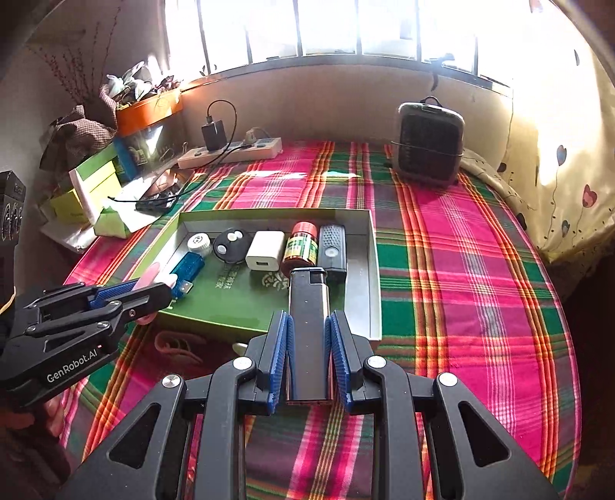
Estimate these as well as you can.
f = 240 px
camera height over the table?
17.6 centimeters

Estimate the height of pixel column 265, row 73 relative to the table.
18.3 centimeters

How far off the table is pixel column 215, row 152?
2.4 centimeters

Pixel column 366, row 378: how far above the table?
9.3 centimeters

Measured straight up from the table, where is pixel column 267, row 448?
0.0 centimeters

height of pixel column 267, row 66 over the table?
20.2 centimeters

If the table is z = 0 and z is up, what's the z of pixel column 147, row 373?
0.0 centimeters

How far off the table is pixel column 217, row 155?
2.0 centimeters

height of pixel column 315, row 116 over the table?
5.6 centimeters

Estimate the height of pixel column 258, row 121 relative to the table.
5.0 centimeters

